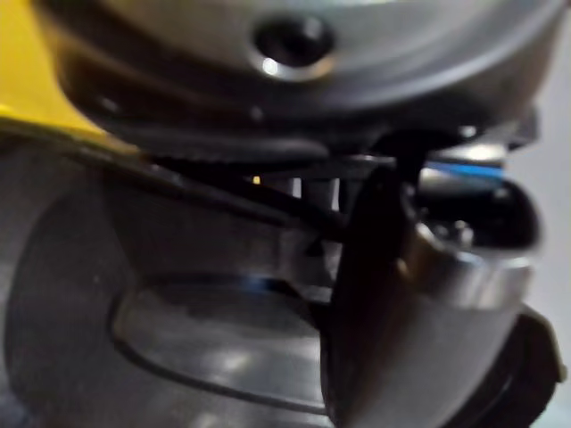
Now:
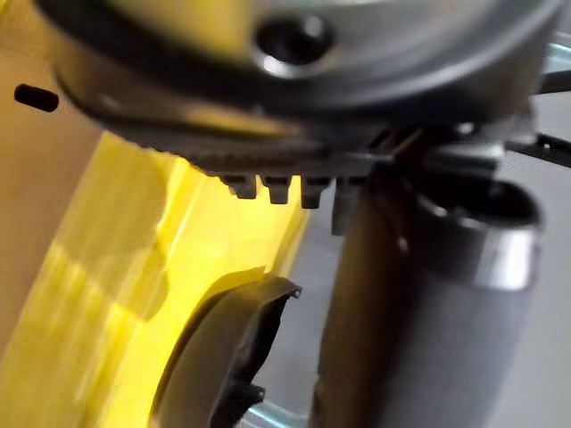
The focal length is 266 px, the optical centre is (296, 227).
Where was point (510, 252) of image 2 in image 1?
moved
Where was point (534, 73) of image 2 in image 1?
on the gripper
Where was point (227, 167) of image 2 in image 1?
on the gripper
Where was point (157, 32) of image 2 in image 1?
on the gripper
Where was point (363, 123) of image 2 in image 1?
on the gripper
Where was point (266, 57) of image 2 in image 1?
moved
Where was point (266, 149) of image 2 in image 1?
on the gripper
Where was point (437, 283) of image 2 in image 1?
on the gripper
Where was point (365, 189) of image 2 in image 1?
on the gripper
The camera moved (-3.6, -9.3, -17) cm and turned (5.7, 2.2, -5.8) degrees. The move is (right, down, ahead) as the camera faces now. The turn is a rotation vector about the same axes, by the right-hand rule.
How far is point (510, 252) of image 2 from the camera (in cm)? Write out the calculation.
Same point in image 1: it moved, so can't triangulate
Depth ≈ 4.4 cm
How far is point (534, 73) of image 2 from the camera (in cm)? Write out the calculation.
Same point in image 1: it moves with the camera, so can't triangulate
Depth ≈ 5.0 cm
